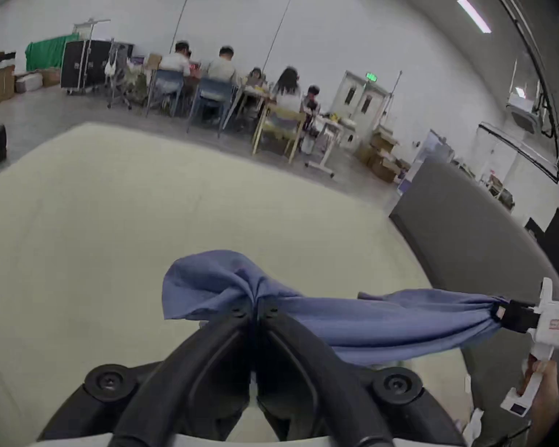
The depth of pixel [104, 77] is 274 cm.
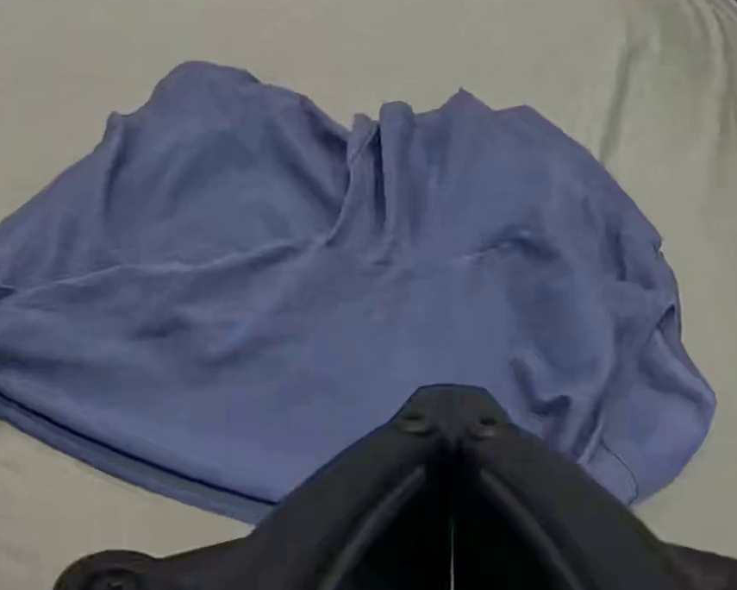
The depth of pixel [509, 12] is 60 cm.
